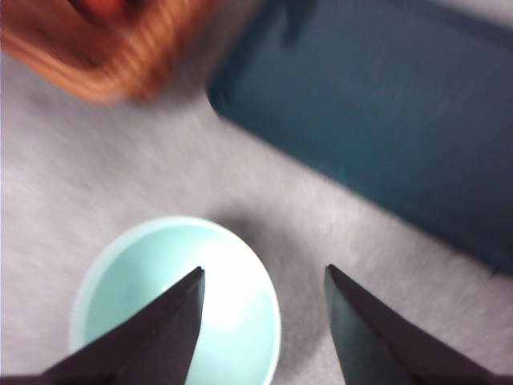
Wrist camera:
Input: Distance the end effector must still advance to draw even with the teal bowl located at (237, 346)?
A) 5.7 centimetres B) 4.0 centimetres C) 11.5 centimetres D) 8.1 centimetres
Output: D) 8.1 centimetres
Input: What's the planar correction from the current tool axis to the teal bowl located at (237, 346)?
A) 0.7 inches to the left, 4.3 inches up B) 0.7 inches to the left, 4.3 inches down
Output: B) 0.7 inches to the left, 4.3 inches down
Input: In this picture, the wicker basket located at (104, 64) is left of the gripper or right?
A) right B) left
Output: B) left
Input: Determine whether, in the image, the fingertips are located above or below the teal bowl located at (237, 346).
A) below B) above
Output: B) above
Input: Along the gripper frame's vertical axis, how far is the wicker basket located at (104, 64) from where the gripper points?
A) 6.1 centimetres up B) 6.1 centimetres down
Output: A) 6.1 centimetres up
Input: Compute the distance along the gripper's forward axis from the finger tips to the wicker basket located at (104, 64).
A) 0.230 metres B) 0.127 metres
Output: A) 0.230 metres
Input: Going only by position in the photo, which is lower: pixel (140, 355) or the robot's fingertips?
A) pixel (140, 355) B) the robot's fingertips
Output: A) pixel (140, 355)
